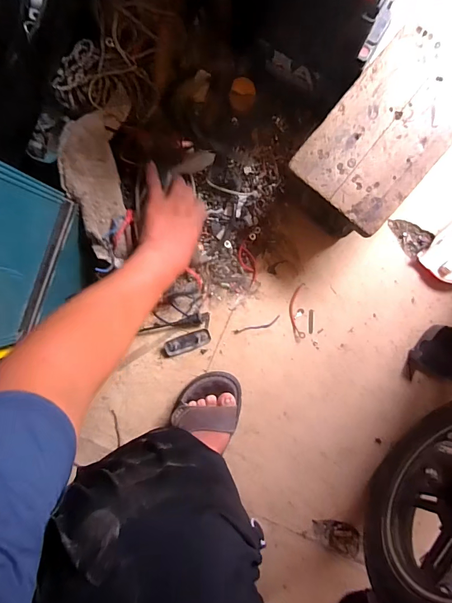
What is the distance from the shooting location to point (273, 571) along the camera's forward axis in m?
0.699

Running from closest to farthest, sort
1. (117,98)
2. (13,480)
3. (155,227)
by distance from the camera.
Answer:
(13,480)
(155,227)
(117,98)

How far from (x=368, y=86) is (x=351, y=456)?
2.026 feet

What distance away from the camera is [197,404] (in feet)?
2.122

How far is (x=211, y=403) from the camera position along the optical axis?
64.6 cm

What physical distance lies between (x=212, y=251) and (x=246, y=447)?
36.9 centimetres

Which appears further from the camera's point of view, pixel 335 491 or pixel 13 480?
pixel 335 491

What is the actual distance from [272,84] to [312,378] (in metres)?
0.533

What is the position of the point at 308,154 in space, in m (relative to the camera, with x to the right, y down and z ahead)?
(0.116, -0.206, 0.508)

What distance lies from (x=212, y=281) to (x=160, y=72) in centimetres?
36.5

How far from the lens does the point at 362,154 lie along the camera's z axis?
504mm

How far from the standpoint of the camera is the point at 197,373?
26.67 inches

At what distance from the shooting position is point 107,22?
1.863 ft

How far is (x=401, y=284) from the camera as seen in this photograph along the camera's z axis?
65.2cm

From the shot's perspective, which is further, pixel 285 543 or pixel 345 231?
pixel 285 543

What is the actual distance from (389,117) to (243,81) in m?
0.253

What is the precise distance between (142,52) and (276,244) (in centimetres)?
38.6

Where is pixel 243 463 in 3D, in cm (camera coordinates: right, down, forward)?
(3.2, 30.1, 67.4)

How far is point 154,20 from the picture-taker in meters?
0.579

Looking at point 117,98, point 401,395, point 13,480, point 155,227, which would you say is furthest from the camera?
point 401,395

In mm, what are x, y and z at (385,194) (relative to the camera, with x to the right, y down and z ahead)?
(223, -149, 506)

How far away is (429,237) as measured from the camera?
0.640m

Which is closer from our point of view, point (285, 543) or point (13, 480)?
point (13, 480)
